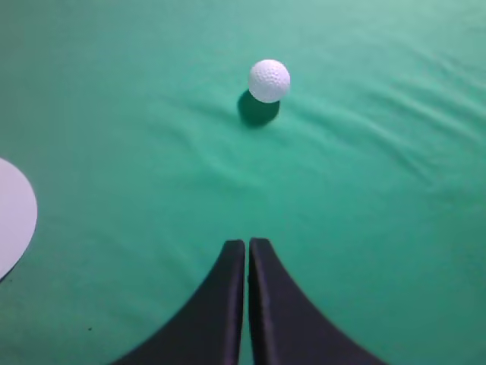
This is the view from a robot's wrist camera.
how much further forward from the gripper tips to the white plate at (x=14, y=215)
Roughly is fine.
162 mm
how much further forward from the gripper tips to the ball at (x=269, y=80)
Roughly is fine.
239 mm
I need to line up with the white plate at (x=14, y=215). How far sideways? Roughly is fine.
184 mm to the left
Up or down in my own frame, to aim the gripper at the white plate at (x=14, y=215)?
down
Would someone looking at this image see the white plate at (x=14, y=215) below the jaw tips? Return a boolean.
false
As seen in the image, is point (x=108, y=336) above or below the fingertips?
below
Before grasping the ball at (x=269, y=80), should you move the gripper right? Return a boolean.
true
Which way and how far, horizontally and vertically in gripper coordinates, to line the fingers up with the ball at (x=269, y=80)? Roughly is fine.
20 mm to the right; 28 mm up
